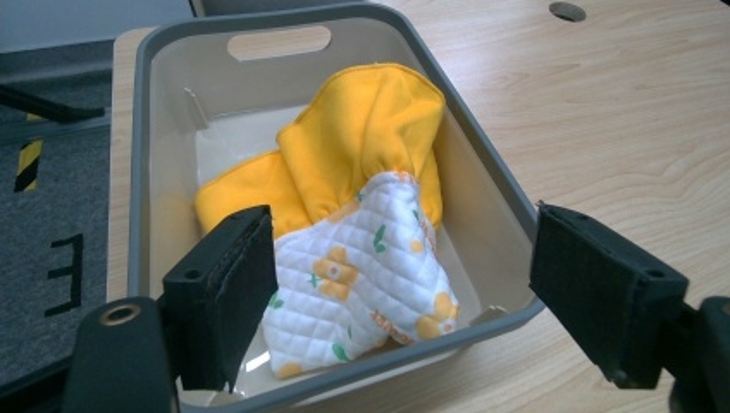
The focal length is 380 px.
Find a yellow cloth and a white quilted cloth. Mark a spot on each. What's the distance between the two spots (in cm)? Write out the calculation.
Yellow cloth: at (364, 131), depth ≈ 21.4 cm
White quilted cloth: at (364, 293), depth ≈ 19.9 cm
Offset across the image ≈ 8.9 cm
Depth offset = 21.4 - 19.9 = 1.5 cm
Straight-line distance = √(offset across the image² + depth offset²) = √(8.9² + 1.5²) = 9.0 cm
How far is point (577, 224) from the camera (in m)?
0.085
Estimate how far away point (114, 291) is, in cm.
24.6
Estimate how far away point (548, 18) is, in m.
0.477
